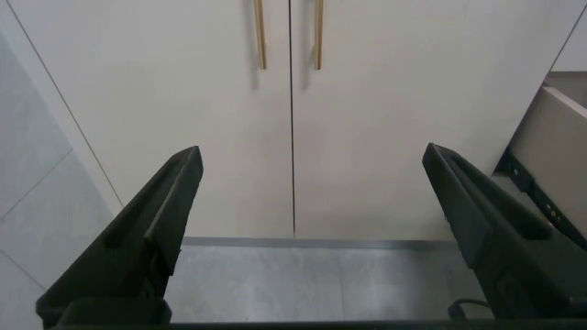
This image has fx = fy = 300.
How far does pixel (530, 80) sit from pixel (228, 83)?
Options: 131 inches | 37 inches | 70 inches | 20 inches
20 inches
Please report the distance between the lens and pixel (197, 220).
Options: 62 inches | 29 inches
29 inches
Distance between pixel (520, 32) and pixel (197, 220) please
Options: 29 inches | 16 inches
29 inches
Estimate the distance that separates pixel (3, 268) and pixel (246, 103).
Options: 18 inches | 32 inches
18 inches
